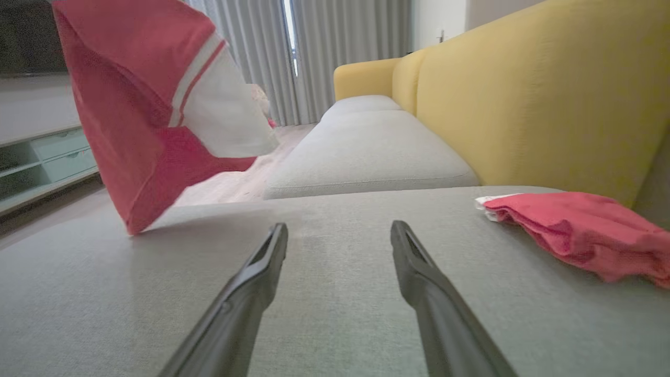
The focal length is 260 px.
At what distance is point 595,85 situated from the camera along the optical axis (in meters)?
0.44

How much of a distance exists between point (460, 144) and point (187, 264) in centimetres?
77.0

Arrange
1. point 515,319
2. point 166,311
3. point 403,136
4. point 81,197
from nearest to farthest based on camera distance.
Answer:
point 515,319 → point 166,311 → point 403,136 → point 81,197

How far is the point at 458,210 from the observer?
0.37 metres

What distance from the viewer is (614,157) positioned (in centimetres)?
48.5

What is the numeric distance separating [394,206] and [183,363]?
1.183 ft

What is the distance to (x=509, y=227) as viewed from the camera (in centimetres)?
32.0

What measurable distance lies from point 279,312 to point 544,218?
10.43 inches

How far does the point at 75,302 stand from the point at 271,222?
0.24m

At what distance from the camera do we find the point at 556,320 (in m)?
0.20

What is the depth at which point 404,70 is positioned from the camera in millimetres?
1810

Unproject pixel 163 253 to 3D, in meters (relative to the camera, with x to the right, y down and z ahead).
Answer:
(-0.230, 0.059, 0.340)

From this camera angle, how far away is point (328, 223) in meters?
0.36

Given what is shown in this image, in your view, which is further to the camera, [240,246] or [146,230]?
[146,230]

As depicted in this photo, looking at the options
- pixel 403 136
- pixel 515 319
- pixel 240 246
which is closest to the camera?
pixel 515 319

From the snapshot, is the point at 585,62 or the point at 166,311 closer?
the point at 166,311

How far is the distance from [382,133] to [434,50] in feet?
2.19

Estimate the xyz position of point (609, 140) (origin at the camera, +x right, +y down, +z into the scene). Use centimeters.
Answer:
(52.7, -13.3, 47.1)

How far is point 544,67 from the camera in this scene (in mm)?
454

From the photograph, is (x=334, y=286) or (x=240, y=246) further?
(x=240, y=246)

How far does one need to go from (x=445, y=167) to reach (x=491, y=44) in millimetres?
310

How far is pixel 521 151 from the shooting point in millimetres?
527

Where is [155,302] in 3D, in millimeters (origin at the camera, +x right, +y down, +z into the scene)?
(-184, 96, 260)
